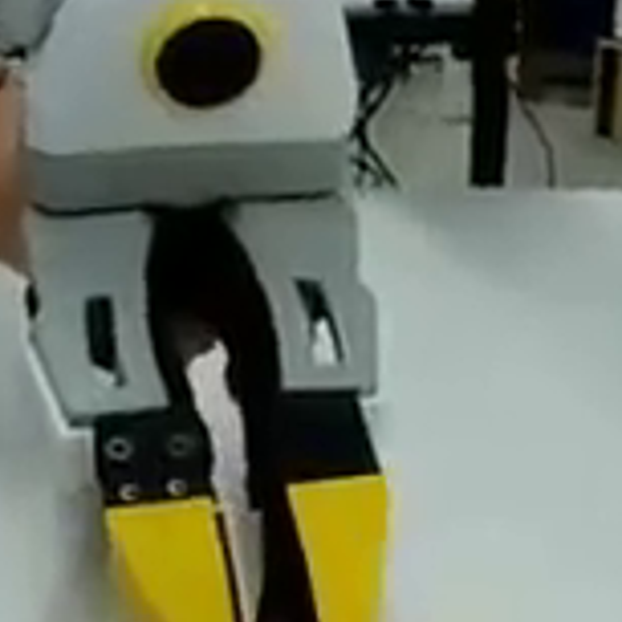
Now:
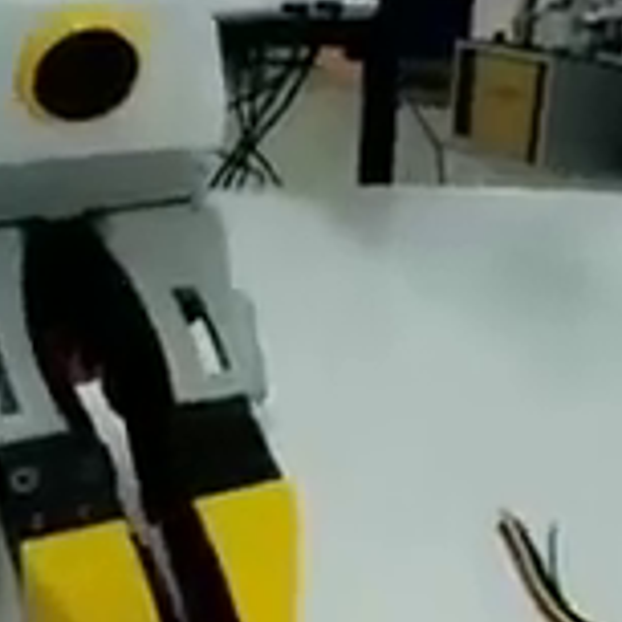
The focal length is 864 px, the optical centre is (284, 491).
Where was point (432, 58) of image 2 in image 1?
[576, 57]
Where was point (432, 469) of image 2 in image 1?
[461, 497]
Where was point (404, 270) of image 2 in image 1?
[486, 277]
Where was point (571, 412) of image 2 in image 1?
out of view
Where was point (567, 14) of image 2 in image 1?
out of view
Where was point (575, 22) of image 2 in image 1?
out of view
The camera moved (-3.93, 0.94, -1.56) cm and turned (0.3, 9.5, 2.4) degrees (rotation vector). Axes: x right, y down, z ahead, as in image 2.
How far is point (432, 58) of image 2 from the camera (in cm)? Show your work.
Match in image 1: (576, 57)
Lens distortion: too large to triangulate
Estimated depth: about 544.0 cm
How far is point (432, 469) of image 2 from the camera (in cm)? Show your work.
Match in image 1: (461, 497)
Lens distortion: small
Corrected for the turn = (461, 497) rotated by (-0.3, -9.5, -2.4) degrees = (316, 497)
Parallax in x = 316 - 432 = -116 px
Pixels from centre = 316 - 284 = 32 px
Depth = (focal length * move right - pixels from centre * move ahead) / parallax = (864 * (-3.93) - 32 * (-1.56)) / (-116) = (-3395.52 - (-49.92)) / (-116) = -3345.6 / (-116) = 28.8 cm
